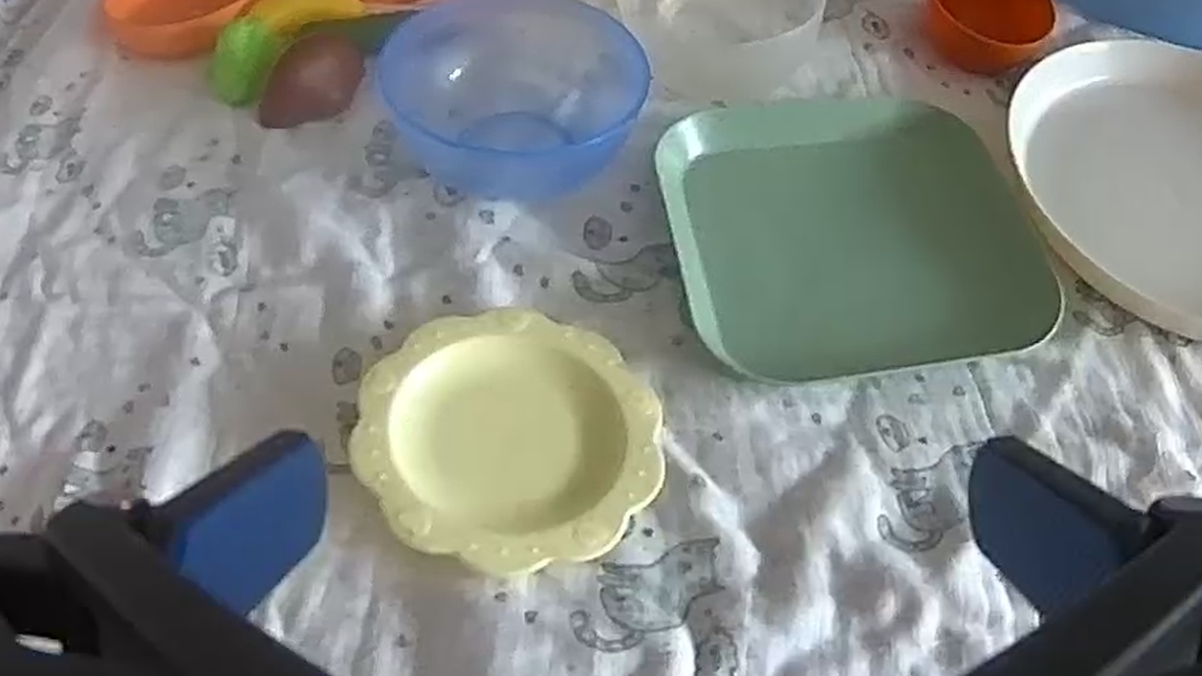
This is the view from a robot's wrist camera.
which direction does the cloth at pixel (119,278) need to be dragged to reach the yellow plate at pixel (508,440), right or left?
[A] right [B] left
A
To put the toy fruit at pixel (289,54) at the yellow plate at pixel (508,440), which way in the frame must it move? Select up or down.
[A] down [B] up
A
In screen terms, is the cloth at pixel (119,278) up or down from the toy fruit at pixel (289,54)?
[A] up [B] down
B
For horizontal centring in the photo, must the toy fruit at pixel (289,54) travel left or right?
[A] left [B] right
B
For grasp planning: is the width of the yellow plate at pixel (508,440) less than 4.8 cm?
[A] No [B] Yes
A
